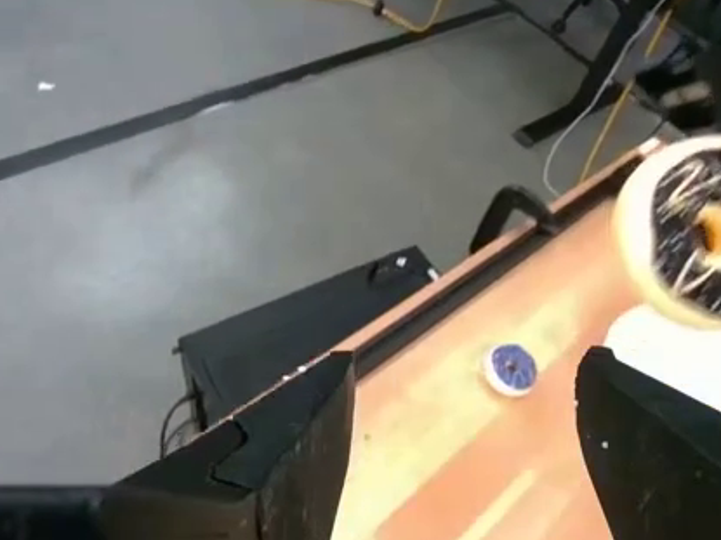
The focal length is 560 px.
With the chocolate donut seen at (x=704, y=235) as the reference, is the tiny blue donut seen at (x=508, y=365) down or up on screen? Down
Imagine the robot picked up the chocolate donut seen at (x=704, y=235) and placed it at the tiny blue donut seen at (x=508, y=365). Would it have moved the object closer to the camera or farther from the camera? Farther
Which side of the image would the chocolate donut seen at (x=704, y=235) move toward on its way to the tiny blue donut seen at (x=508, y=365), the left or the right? Left
